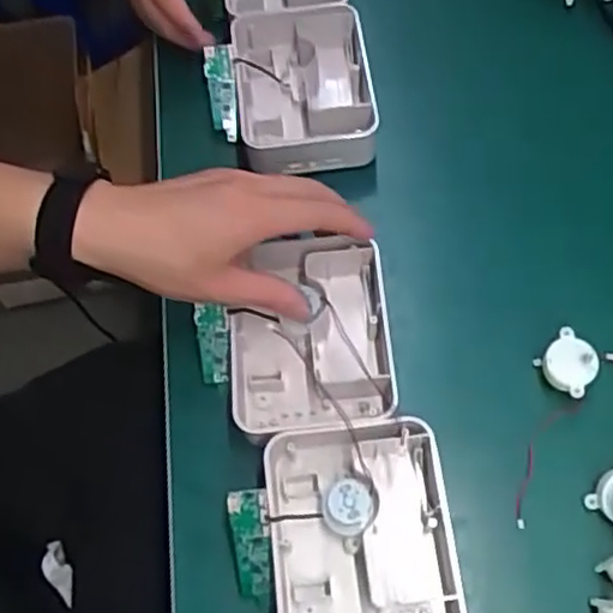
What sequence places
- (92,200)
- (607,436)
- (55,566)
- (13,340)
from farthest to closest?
(13,340) > (55,566) > (607,436) > (92,200)

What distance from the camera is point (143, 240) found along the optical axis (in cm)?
42.6

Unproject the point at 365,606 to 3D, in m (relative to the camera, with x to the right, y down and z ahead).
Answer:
(0.034, 0.171, 0.433)

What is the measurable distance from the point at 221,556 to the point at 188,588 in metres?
0.026

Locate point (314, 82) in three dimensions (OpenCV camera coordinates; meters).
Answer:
(0.007, -0.175, 0.590)

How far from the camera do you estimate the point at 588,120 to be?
0.641 metres

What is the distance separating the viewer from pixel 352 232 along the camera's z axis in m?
0.468

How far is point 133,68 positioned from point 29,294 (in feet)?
1.293

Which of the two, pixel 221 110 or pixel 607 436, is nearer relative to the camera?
pixel 607 436

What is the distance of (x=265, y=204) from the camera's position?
0.437 metres

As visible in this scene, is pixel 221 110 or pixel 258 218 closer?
pixel 258 218

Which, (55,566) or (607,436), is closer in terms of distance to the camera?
(607,436)

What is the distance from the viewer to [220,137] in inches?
23.18

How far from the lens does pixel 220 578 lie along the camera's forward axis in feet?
1.486

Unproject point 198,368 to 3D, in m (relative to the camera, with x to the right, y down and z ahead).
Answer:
(-0.070, 0.040, 0.494)

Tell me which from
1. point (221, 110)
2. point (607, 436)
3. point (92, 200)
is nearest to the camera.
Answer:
point (92, 200)

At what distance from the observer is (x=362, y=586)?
0.438 metres

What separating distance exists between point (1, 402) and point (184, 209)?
31.9 centimetres

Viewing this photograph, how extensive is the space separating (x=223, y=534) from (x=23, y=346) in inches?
38.14

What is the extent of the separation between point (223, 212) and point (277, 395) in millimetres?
127

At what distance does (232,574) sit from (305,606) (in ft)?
0.162

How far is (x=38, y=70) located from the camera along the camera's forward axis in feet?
3.783

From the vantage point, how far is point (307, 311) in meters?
0.461
